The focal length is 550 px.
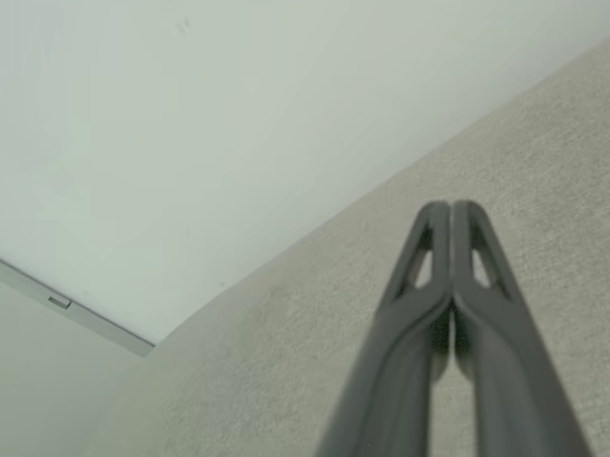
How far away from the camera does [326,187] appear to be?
82.9 cm

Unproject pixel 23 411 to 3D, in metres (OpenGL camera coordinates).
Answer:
(-0.498, -0.332, -1.159)

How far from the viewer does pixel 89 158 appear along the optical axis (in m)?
0.930

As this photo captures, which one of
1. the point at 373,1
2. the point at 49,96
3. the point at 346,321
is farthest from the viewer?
the point at 49,96

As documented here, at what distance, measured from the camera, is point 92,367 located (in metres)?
1.225

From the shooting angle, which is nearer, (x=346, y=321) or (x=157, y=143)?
(x=346, y=321)

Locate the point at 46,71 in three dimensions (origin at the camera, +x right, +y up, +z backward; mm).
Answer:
(-346, 218, -835)

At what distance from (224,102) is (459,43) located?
13.04 inches

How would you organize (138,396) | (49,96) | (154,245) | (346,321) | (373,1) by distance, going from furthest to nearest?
(154,245)
(49,96)
(138,396)
(373,1)
(346,321)

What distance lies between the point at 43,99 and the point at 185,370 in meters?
0.478

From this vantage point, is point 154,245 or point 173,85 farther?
point 154,245

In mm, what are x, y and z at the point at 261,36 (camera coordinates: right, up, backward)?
(-53, 238, -690)

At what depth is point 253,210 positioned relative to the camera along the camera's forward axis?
2.974 feet

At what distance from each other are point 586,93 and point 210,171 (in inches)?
24.34

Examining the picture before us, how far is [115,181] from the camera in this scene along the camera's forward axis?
951 mm

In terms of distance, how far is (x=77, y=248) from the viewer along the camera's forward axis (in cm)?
110.5

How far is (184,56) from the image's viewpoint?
74.4 centimetres

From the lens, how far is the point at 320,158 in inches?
31.30

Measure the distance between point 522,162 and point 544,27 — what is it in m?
0.304

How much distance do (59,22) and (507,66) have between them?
573mm

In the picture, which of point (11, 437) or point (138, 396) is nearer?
point (138, 396)

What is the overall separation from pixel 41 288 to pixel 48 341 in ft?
0.344

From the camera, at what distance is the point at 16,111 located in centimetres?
90.6
